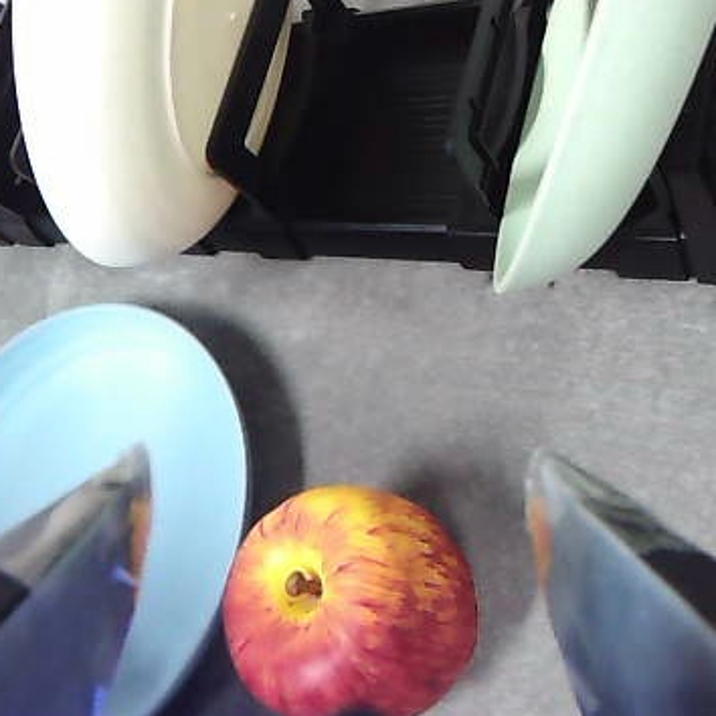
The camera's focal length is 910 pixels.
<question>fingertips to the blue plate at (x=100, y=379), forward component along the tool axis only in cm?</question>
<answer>27.2</answer>
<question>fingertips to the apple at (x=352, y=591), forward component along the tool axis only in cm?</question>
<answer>9.0</answer>
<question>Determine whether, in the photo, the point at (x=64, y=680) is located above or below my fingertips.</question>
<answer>below</answer>
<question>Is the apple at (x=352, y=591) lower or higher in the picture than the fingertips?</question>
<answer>lower</answer>
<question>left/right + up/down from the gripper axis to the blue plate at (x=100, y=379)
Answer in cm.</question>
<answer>left by 11.4, then down by 11.8</answer>
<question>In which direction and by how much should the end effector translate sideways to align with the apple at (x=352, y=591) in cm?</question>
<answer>right by 0.3</answer>
